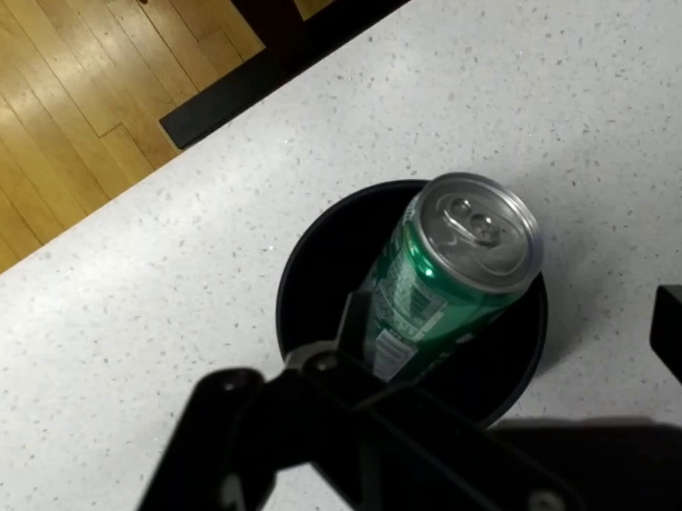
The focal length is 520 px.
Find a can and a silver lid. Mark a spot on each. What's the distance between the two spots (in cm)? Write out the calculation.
Can: pixel (457, 265), depth ≈ 17.2 cm
Silver lid: pixel (477, 226), depth ≈ 18.1 cm
Difference in the image plane ≈ 1.5 cm
Depth difference = 18.1 - 17.2 = 0.9 cm
Total distance = √(difference in the image plane² + depth difference²) = √(1.5² + 0.9²) = 1.7 cm
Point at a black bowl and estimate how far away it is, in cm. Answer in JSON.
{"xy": [479, 380], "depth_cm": 26.0}
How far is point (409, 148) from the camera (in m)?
0.292
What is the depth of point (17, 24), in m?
1.093
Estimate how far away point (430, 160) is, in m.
0.293
